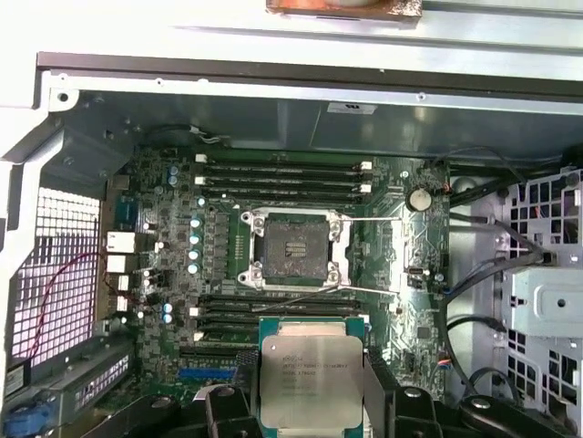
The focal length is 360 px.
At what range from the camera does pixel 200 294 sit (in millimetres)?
328

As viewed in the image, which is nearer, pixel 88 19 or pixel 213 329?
pixel 213 329

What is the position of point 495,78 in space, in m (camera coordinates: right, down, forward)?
(0.109, -0.077, 0.190)

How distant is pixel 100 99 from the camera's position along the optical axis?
20.3cm

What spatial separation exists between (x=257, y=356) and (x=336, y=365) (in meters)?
0.033

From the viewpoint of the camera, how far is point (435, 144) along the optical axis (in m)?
0.293

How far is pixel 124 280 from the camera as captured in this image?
12.32 inches

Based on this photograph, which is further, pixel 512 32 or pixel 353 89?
pixel 512 32

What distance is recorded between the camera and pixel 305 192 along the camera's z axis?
1.099ft

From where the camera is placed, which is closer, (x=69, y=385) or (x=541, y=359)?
(x=69, y=385)

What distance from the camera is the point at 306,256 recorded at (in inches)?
13.05

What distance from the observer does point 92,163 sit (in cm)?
24.7

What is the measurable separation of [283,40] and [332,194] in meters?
0.168

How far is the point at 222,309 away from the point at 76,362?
4.65 inches

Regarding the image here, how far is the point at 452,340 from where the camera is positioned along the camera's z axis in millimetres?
346

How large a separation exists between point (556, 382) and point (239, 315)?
0.862 ft

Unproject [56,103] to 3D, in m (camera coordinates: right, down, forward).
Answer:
(-0.122, -0.062, 0.187)

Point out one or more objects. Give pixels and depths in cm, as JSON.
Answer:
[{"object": "flat silver square cpu", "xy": [310, 378], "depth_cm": 15.1}]
